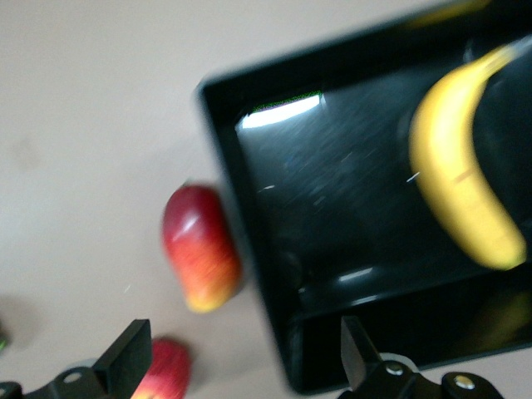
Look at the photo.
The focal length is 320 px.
As shown by the wrist cam, the gripper reaches the banana seen at [459, 195] in aim by moving up.
Measured from the camera, the banana seen at [459, 195] is 27 cm away.
With respect to the gripper tips, the lateral displacement of the banana seen at [459, 195] is 17 cm to the right.
